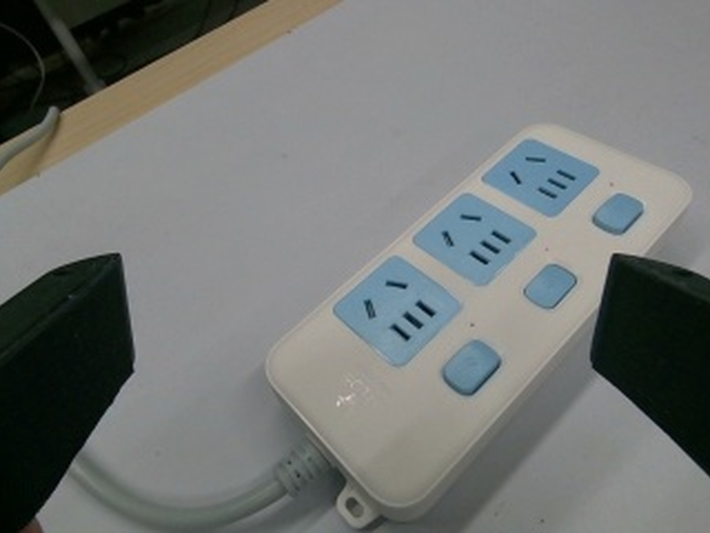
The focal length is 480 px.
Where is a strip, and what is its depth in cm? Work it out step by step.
Location: (478, 300)
Opposite edges: (391, 244), (541, 373)
Size in the image = sqrt((541 - 391)^2 + (373 - 244)^2) = 198 px
Physical size ≈ 6.9 cm
Depth = focal length * physical size / size in the image = 480 * 6.9 / 198 = 16.7 cm
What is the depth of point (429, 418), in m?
0.147
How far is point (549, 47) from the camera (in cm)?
28.1
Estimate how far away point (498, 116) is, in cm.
26.0
